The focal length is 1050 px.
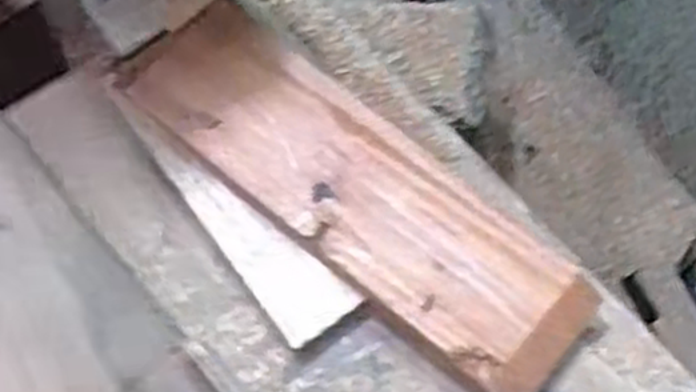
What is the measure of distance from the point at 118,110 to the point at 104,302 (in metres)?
0.20

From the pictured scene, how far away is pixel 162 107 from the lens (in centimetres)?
80.0

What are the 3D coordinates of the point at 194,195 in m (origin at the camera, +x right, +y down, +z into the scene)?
(-0.114, -0.001, 0.804)

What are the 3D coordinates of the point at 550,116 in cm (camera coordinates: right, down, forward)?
(25.7, -10.1, 131.9)

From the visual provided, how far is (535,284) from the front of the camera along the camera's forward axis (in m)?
0.74

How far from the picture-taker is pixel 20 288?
0.54m

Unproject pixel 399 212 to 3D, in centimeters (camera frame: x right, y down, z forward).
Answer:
(3.8, 1.2, 76.5)

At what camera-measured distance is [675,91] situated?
179.8 centimetres

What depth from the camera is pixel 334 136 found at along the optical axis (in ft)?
2.58

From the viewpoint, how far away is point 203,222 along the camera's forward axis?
0.80m

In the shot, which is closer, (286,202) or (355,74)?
(286,202)

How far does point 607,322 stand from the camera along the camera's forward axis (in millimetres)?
787

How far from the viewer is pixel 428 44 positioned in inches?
40.52

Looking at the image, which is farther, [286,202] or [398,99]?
[398,99]

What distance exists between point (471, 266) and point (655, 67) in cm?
119.5

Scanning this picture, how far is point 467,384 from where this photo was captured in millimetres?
755

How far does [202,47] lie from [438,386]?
308 millimetres

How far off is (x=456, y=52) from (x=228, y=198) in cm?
33.7

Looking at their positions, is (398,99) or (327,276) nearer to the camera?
(327,276)

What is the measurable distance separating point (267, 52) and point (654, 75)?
1151mm

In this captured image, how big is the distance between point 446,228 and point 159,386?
0.22m
